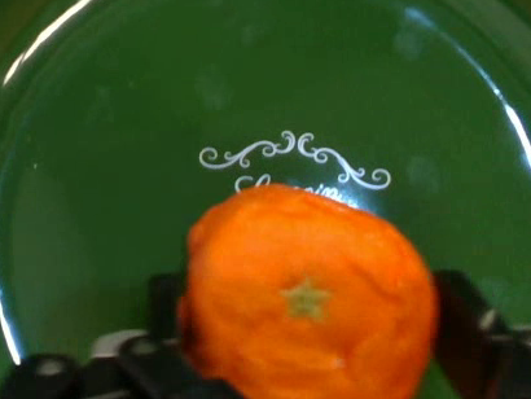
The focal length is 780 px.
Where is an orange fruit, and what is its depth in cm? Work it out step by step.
Position in the image: (308, 302)
Endpoints: (188, 270), (429, 355)
Size in pixels = sqrt((429 - 188)^2 + (355 - 270)^2) = 256 px
Real size ≈ 5.8 cm
Distance = focal length * real size / size in pixels = 780 * 5.8 / 256 = 17.7 cm
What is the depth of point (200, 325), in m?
0.184
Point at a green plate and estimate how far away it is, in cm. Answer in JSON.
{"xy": [153, 39], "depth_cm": 23.5}
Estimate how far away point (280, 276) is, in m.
0.178
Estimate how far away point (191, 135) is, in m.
0.231
